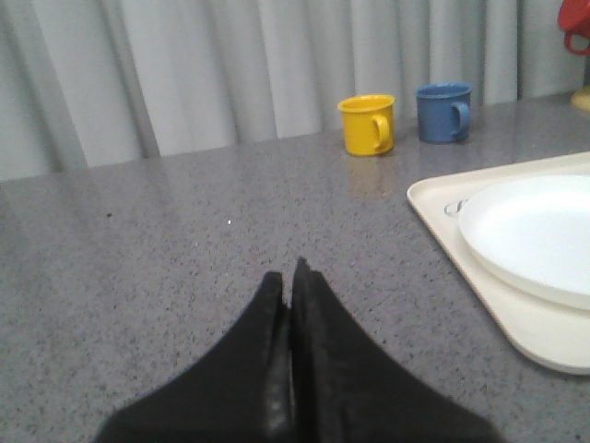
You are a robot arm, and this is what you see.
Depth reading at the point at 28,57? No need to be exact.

69cm.

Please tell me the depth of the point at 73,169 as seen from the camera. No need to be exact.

77cm.

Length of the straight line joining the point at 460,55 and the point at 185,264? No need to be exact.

55cm.

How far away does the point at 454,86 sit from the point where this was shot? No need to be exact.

64cm.

